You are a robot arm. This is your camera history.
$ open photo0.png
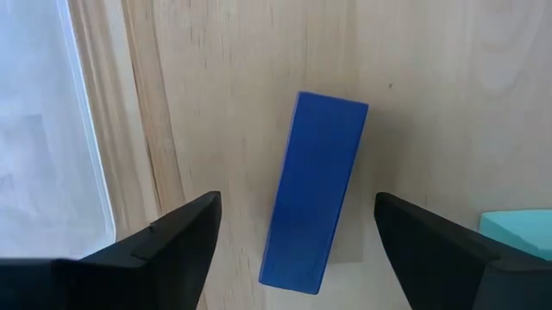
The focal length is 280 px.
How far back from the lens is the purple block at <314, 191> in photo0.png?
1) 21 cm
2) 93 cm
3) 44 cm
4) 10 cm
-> 4
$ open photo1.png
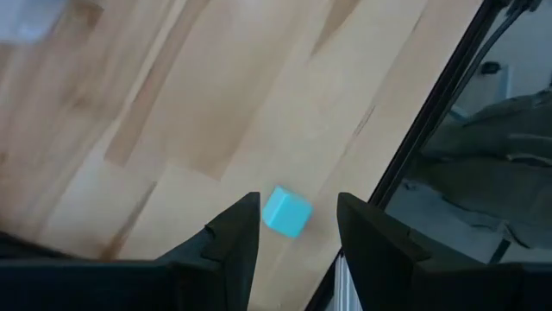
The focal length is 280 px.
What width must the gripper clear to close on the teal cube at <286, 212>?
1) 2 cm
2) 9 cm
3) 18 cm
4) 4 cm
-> 4
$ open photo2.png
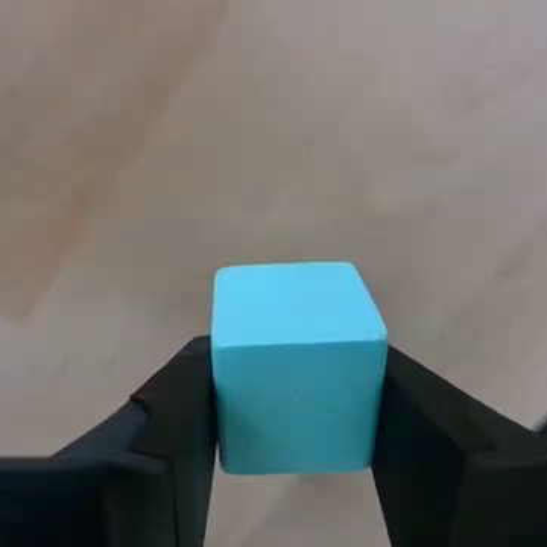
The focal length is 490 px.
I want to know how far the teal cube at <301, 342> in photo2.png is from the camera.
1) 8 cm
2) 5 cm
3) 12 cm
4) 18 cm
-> 1
